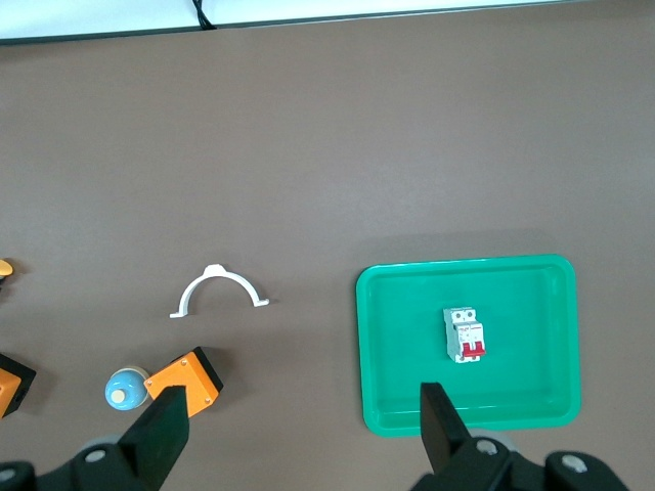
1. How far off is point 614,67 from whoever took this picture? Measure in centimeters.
61.5 centimeters
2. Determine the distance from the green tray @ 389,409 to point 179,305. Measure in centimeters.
36.4 centimeters
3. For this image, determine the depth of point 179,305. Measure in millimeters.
599 millimeters
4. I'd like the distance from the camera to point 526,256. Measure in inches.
23.9 inches
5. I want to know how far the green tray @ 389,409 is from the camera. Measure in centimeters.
62.3 centimeters
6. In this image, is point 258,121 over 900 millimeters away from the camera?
No
